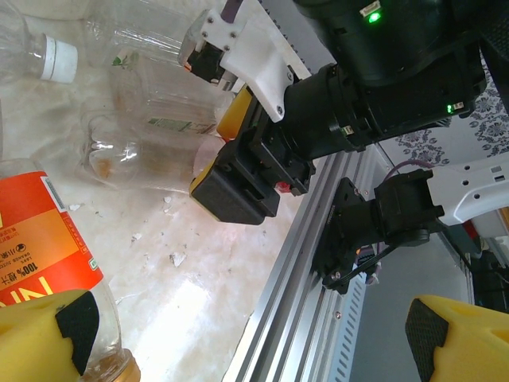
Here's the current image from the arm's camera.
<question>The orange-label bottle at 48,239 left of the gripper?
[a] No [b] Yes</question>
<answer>b</answer>
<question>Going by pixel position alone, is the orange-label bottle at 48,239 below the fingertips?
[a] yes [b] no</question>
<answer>b</answer>
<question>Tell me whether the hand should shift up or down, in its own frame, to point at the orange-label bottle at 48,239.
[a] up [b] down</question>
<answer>b</answer>
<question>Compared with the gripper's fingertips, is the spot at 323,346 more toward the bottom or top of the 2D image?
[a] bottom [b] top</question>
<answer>a</answer>
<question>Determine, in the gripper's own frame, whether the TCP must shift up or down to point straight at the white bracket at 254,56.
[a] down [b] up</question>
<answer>b</answer>
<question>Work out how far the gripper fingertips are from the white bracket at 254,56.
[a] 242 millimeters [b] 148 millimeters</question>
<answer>b</answer>
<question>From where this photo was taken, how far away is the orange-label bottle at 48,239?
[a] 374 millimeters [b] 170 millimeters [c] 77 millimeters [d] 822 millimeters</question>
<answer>b</answer>
